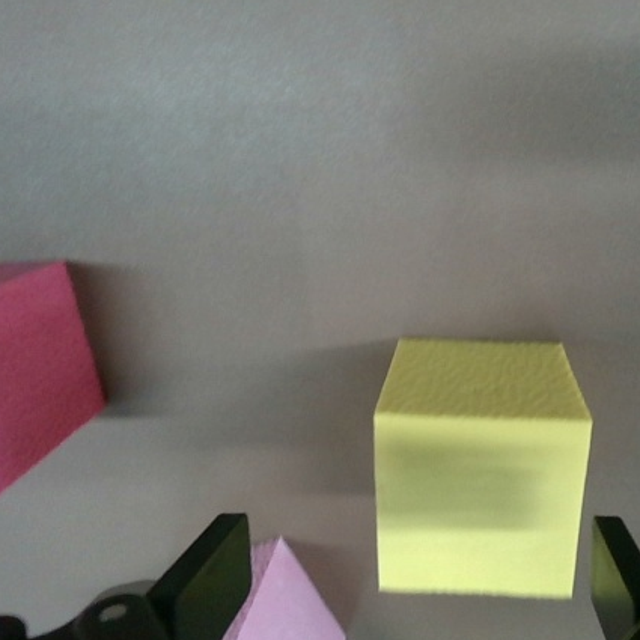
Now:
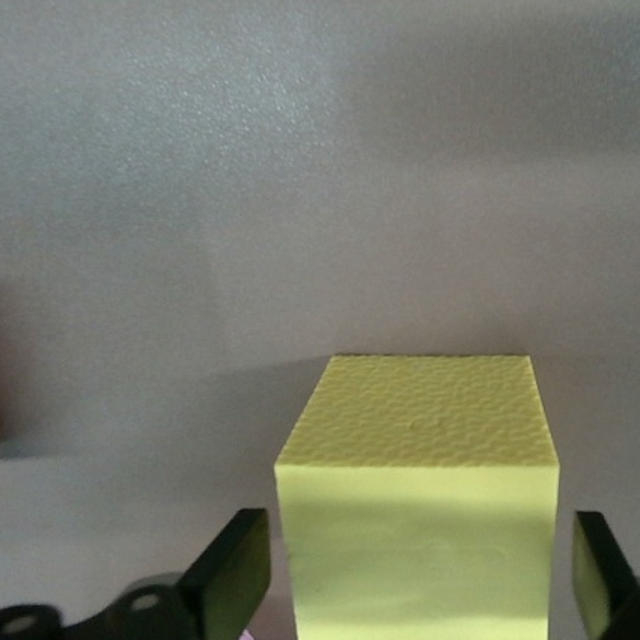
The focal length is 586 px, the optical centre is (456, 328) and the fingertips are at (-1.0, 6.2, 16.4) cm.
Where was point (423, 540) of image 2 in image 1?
[484, 477]
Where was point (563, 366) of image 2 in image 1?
[589, 353]
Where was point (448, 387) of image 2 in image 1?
[498, 364]
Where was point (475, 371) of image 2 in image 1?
[518, 353]
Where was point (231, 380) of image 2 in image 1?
[313, 356]
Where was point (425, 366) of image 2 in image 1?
[477, 348]
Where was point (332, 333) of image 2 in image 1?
[399, 319]
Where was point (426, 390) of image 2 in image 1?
[482, 365]
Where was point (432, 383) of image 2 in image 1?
[486, 360]
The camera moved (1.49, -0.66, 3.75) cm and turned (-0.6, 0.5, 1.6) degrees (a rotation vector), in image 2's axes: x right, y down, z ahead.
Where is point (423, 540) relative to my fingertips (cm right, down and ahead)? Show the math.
Match in image 1: (484, 477)
Lens distortion: small
With the camera's turn undone = (484, 477) rotated by (0.6, -0.5, -1.6) degrees = (483, 470)
Parallax in y = 470 − 540 = -70 px
Pixels from centre = 470 − 328 = 142 px
Depth = (focal length × move down − pixels from centre × move ahead) / parallax = (586 × (-0.66) − 142 × 3.75) / (-70) = (-386.76 − 532.5) / (-70) = -919.26 / (-70) = 13.1 cm
Right of the camera = (x − centre x) × depth / focal length = (423 − 456) × 13.1 / 586 = -0.7 cm
Down from the camera = (y − centre y) × depth / focal length = (540 − 328) × 13.1 / 586 = 4.7 cm
Offset = (right, down, depth) − fingertips = (-0.7, 4.7, 13.1) − (-1.0, 6.2, 16.4) = (0.3, -1.5, -3.3) cm
Between the fingers? maybe
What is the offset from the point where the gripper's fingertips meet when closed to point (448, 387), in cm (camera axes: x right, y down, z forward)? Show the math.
Match in image 1: (498, 364)
Lens distortion: small
With the camera's turn undone = (498, 364) rotated by (0.6, -0.5, -1.6) degrees = (494, 357)
Parallax in x = 494 − 448 = 46 px
Pixels from centre = 494 − 456 = 38 px
Depth = (focal length × move right − pixels from centre × move ahead) / parallax = (586 × 1.49 − 38 × 3.75) / 46 = (873.14 − 142.5) / 46 = 730.64 / 46 = 15.9 cm
Right of the camera = (x − centre x) × depth / focal length = (448 − 456) × 15.9 / 586 = -0.2 cm
Down from the camera = (y − centre y) × depth / focal length = (387 − 328) × 15.9 / 586 = 1.6 cm
Offset = (right, down, depth) − fingertips = (-0.2, 1.6, 15.9) − (-1.0, 6.2, 16.4) = (0.8, -4.6, -0.5) cm
Between the fingers? no
